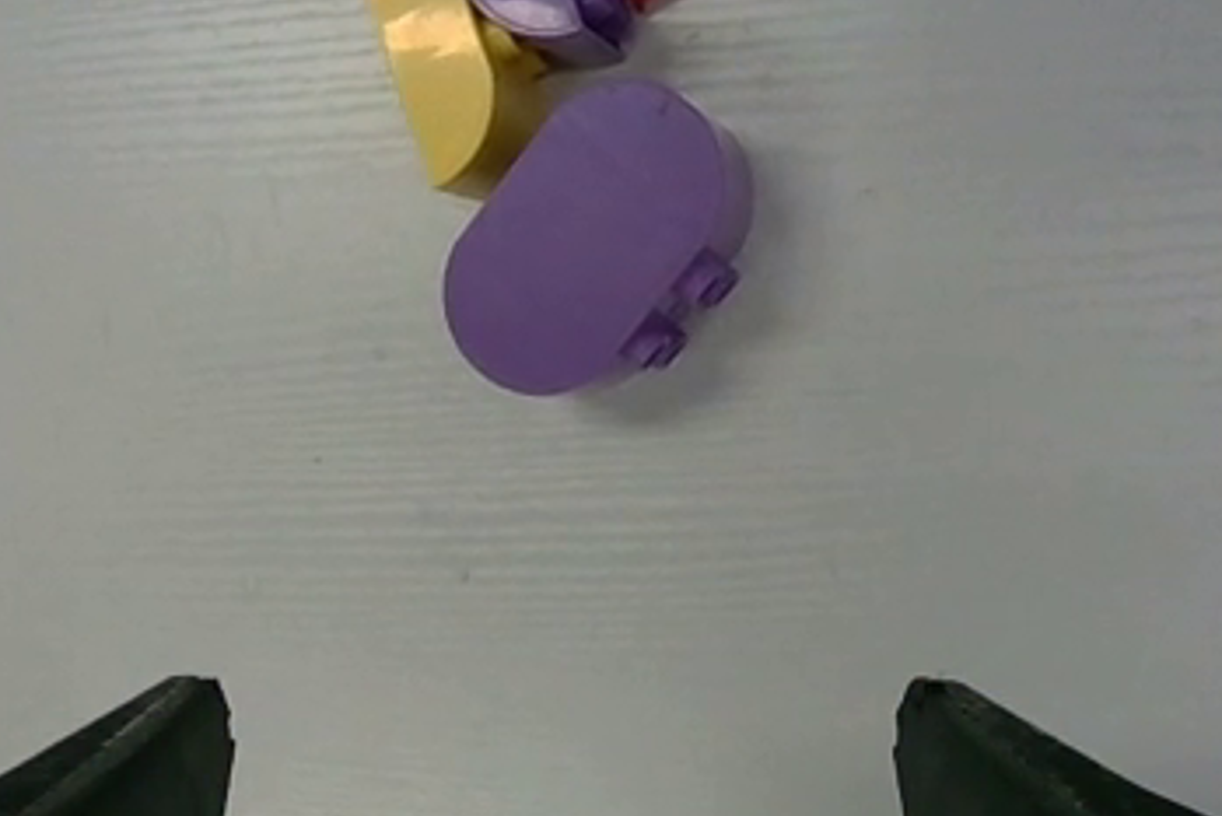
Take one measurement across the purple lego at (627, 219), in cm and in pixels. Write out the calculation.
Physical span ~ 6.1 cm
Edges: (500, 382), (705, 121)
Span in pixels = sqrt((705 - 500)**2 + (382 - 121)**2) = 332 px
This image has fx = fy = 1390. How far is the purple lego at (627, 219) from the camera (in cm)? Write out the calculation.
Depth = focal length * physical span / span in pixels = 1390 * 6.1 / 332 = 25.5 cm
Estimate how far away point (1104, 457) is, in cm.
26.0
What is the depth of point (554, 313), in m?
0.26
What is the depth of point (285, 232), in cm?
30.6
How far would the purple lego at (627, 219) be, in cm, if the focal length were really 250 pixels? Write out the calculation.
Depth = focal length * physical span / span in pixels = 250 * 6.1 / 332 = 4.6 cm
